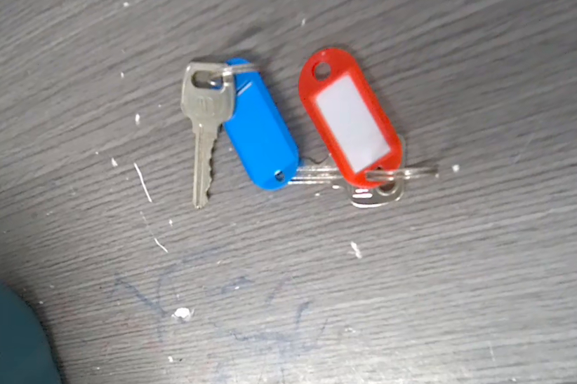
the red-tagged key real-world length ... 4.5 cm
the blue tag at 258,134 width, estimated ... 2.1 cm
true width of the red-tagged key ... 2.2 cm
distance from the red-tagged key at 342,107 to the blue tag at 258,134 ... 3.2 cm
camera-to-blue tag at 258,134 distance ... 17.7 cm
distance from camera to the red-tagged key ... 16.6 cm
